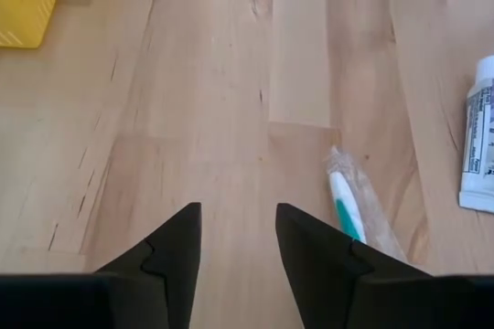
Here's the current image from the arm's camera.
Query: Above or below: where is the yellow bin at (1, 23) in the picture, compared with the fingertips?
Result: In the picture, the yellow bin at (1, 23) is above the fingertips.
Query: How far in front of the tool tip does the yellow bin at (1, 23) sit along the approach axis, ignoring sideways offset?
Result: Close to 0.099 m.
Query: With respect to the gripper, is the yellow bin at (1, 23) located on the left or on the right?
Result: The answer is left.
